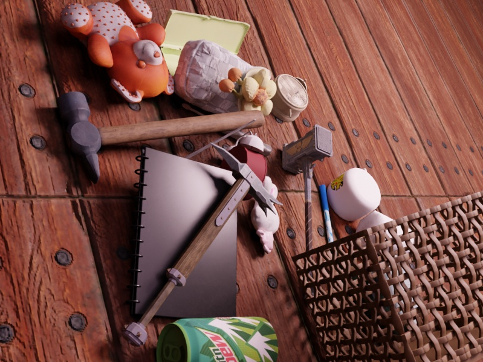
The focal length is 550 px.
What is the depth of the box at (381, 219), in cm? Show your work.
Edge pixels: (359, 221), (407, 246)
Physical size: about 10.8 cm
Apparent size = sqrt((407 - 359)^2 + (246 - 221)^2) = 54 px
Depth = focal length * physical size / apparent size = 550 * 10.8 / 54 = 110.0 cm
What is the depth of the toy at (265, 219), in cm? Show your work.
Edge pixels: (265, 177), (270, 252)
Physical size: about 12.5 cm
Apparent size = sqrt((270 - 265)^2 + (252 - 177)^2) = 75 px
Depth = focal length * physical size / apparent size = 550 * 12.5 / 75 = 91.7 cm
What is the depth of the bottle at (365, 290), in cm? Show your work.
Edge pixels: (348, 242), (348, 324)
Physical size: about 14.7 cm
Apparent size = 324 - 242 = 82 px
Depth = focal length * physical size / apparent size = 550 * 14.7 / 82 = 98.6 cm
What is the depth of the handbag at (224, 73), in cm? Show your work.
Edge pixels: (177, 64), (274, 96)
Physical size: about 17.3 cm
Apparent size = sqrt((274 - 177)^2 + (96 - 64)^2) = 102 px
Depth = focal length * physical size / apparent size = 550 * 17.3 / 102 = 93.3 cm
